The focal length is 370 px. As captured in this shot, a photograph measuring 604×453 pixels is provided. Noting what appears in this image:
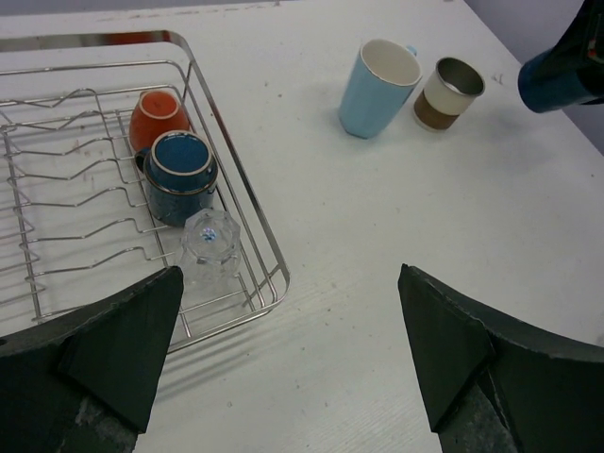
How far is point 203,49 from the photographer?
0.53m

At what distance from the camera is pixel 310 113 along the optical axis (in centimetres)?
52.4

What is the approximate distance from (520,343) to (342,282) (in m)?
0.35

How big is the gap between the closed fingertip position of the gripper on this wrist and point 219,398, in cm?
23.7

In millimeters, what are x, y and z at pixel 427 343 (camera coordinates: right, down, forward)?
(37, 35, 113)

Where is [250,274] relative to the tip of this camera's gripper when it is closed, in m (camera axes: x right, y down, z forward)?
(-0.053, 0.023, 0.244)

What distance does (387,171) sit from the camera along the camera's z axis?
0.51 meters

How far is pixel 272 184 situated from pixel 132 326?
1.169 feet

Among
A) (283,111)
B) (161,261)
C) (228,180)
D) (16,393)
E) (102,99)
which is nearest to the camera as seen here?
(16,393)

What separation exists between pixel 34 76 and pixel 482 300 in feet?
2.00

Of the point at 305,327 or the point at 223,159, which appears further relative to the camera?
the point at 223,159

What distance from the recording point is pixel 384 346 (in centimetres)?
39.3

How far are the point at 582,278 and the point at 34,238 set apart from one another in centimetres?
67.3

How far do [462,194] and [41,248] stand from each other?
1.688 ft

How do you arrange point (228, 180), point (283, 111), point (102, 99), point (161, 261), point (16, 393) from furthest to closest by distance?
point (283, 111), point (102, 99), point (228, 180), point (161, 261), point (16, 393)

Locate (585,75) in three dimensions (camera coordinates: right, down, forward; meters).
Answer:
(0.344, -0.191, 0.451)

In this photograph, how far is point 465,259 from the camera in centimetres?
47.3

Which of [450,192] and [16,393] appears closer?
[16,393]

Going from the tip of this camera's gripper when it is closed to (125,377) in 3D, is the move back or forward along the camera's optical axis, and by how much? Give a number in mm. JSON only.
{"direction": "back", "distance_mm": 47}

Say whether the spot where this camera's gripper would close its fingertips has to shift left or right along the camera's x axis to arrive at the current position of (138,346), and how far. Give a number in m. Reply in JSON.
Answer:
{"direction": "left", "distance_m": 0.042}

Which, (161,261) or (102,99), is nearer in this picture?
(161,261)

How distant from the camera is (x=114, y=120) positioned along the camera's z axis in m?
0.44

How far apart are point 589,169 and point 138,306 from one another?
2.500 feet

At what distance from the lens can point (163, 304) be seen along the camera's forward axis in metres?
0.13

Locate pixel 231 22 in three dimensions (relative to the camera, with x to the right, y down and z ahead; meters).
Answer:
(-0.120, -0.327, 0.575)

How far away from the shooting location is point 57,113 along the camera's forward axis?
0.42 meters

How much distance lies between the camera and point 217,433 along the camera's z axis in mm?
320
